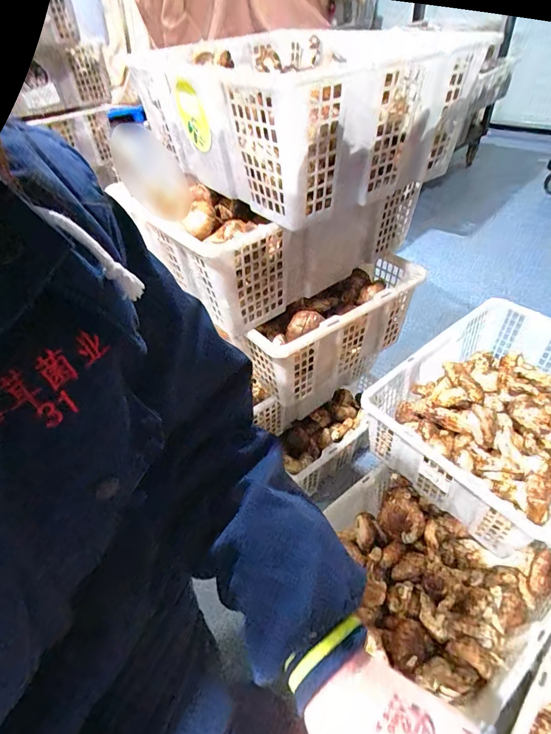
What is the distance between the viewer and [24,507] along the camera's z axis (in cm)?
18.5

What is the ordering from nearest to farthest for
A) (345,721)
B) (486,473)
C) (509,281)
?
(345,721)
(486,473)
(509,281)

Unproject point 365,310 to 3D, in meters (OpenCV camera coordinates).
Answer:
(0.147, -0.093, 0.645)

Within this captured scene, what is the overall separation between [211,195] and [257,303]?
213 millimetres

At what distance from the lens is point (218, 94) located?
46.3cm

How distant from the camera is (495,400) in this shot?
0.823 m

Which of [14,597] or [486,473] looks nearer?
[14,597]

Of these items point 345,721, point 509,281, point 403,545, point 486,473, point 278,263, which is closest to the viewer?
point 345,721

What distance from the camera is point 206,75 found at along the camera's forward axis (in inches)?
18.51

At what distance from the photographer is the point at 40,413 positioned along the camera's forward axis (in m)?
0.204

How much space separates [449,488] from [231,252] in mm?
517

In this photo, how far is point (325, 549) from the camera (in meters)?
0.293

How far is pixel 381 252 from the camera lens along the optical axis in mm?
749

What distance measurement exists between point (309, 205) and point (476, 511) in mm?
536

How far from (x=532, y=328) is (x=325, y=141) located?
2.273ft

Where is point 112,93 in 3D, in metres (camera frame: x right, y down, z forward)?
(-0.498, -0.834, 1.201)

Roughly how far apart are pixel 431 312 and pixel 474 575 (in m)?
0.953

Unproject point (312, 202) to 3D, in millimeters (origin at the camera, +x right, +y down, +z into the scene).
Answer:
(45, -200, 478)

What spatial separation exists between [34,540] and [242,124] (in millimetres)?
457

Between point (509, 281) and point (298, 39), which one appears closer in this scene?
point (298, 39)

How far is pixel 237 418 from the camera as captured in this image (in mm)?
366

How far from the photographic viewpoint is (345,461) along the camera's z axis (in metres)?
0.986

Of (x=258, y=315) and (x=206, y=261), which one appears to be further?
(x=258, y=315)
